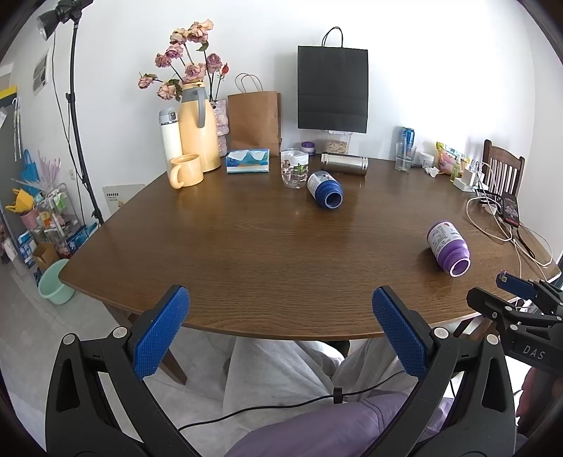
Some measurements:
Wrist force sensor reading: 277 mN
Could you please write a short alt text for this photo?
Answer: A dark wooden table with cans, a flower arrangement and bags on it, seen between the black and blue arms of a gripper.
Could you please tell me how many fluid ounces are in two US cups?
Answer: There are 16 US fluid ounces in two US cups.
Measure how far the surface at (346, 88) and the point located at (326, 190) are from each other. Tell me briefly.
Answer: Just about 44.9 cm.
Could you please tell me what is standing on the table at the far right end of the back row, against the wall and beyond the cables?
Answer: A wooden chair back
which one is more distant the surface at (377, 173) or the yellow jug located at (197, 130)
Tell me briefly.
Answer: It's the surface at (377, 173).
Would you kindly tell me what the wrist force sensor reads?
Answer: The wrist force sensor reads 277 mN.
So how far away from us is the point located at (326, 190) in this picture? Tell me briefly.
Answer: Approximately 42.9 cm.
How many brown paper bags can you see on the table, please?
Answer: There is one brown paper bag on the table.
Would you say the surface at (403, 151) sits under 40 cm away from the camera? Yes or no?
Answer: No.
